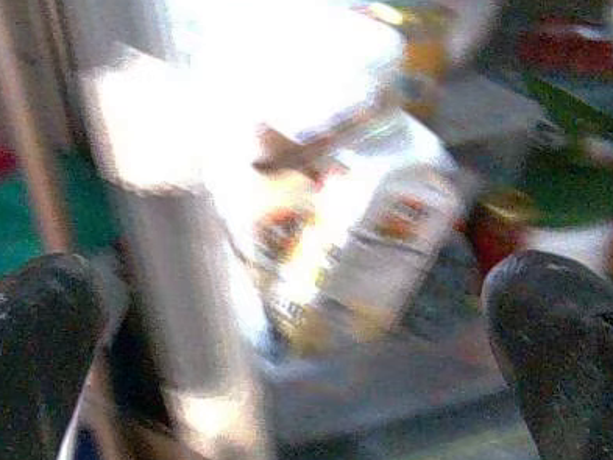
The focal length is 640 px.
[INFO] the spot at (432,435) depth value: 54.8 cm.
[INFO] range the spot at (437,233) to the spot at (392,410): 18.0 cm.
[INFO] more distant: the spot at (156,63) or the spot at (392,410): The spot at (392,410).
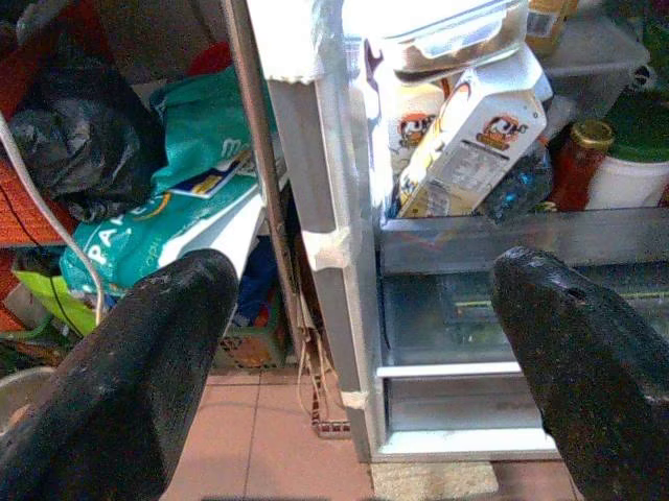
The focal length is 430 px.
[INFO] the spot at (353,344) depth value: 39.1 cm.
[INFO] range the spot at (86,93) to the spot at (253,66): 22.7 cm.
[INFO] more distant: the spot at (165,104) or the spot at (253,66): The spot at (165,104).
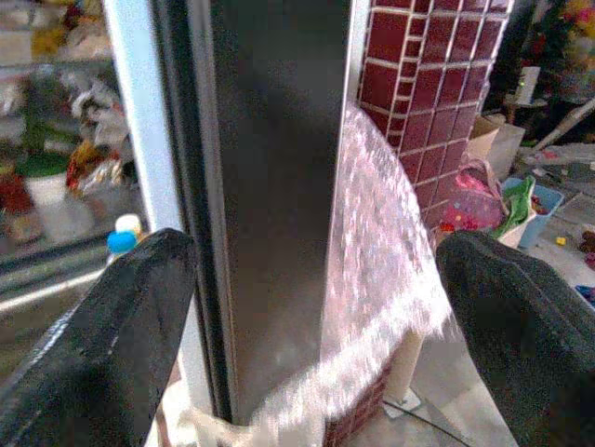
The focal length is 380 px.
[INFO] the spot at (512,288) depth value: 7.0 cm.
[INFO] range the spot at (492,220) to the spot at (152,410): 87.5 cm.
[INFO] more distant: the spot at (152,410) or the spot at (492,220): The spot at (492,220).
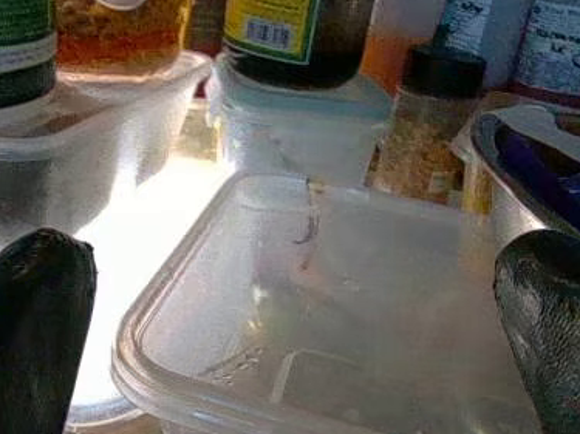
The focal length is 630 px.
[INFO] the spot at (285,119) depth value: 26.9 cm.
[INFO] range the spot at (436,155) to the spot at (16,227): 18.9 cm.
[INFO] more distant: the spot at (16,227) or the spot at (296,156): The spot at (296,156).
